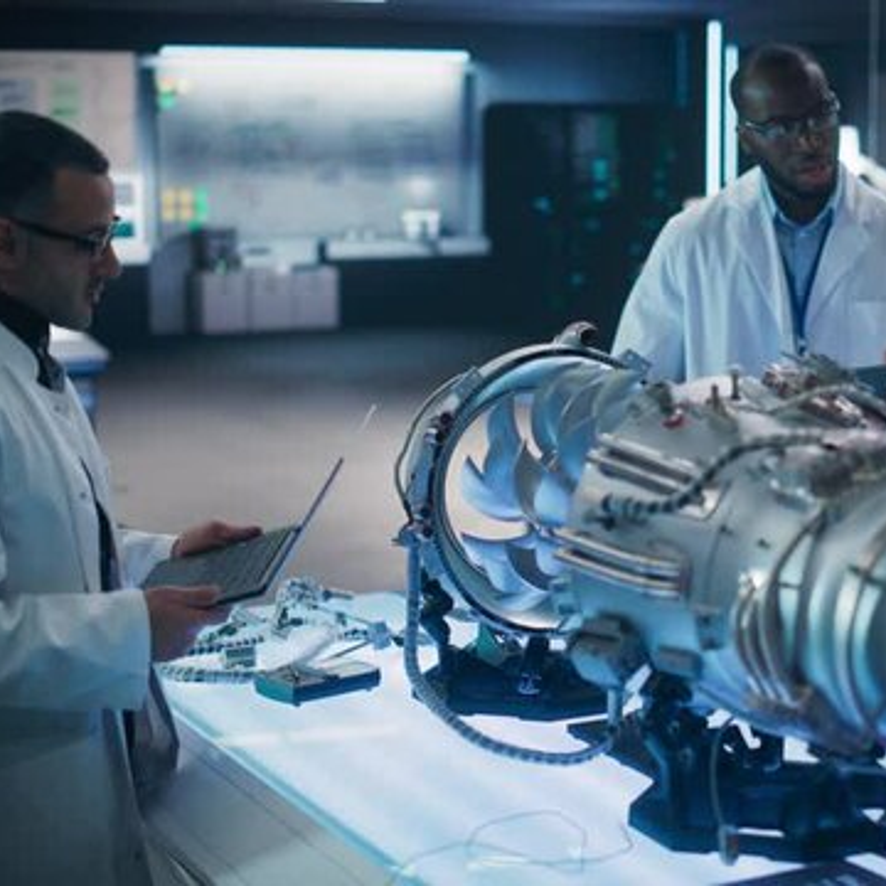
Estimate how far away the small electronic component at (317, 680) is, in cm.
238.1
